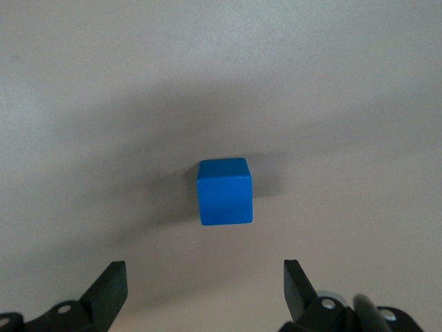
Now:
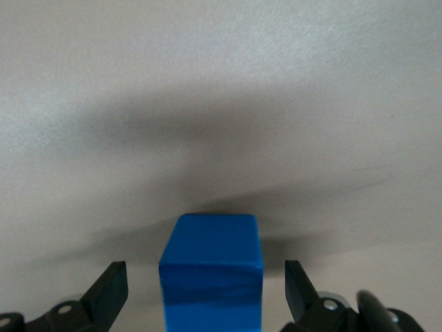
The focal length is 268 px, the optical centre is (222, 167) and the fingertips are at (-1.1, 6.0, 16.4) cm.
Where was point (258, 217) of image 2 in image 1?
[247, 159]
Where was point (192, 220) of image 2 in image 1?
[208, 163]
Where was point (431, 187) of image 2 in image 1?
[345, 134]
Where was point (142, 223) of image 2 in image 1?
[176, 168]
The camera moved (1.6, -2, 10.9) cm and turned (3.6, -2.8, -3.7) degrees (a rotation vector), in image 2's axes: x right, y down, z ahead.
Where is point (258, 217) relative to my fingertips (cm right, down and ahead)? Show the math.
Match in image 1: (247, 159)
Lens distortion: small
With the camera's turn undone = (247, 159) rotated by (-3.6, 2.8, 3.7) degrees = (260, 178)
Parallax in y = 178 - 217 = -39 px
Pixels from centre = 178 - 167 = 11 px
Depth = (focal length * move down - pixels from centre * move ahead) / parallax = (268 * (-2) - 11 * 10.9) / (-39) = (-536 - 119.9) / (-39) = -655.9 / (-39) = 16.8 cm
Right of the camera = (x - centre x) * depth / focal length = (258 - 222) * 16.8 / 268 = 2.3 cm
Down from the camera = (y - centre y) * depth / focal length = (217 - 167) * 16.8 / 268 = 3.1 cm
From the fingertips = (right, down, depth) - fingertips = (2.3, 3.1, 16.8) - (-1.1, 6.0, 16.4) = (3.4, -2.9, 0.4) cm
Would the fingertips close on that exact spot? no
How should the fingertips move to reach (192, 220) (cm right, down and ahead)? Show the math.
Match in image 1: (208, 163)
Lens distortion: small
With the camera's turn undone = (208, 163) rotated by (-3.6, 2.8, 3.7) degrees = (221, 179)
Parallax in y = 179 - 220 = -41 px
Pixels from centre = 179 - 167 = 12 px
Depth = (focal length * move down - pixels from centre * move ahead) / parallax = (268 * (-2) - 12 * 10.9) / (-41) = (-536 - 130.8) / (-41) = -666.8 / (-41) = 16.3 cm
Right of the camera = (x - centre x) * depth / focal length = (192 - 222) * 16.3 / 268 = -1.8 cm
Down from the camera = (y - centre y) * depth / focal length = (220 - 167) * 16.3 / 268 = 3.2 cm
From the fingertips = (right, down, depth) - fingertips = (-1.8, 3.2, 16.3) - (-1.1, 6.0, 16.4) = (-0.7, -2.8, -0.1) cm
Would the fingertips close on that exact spot? no
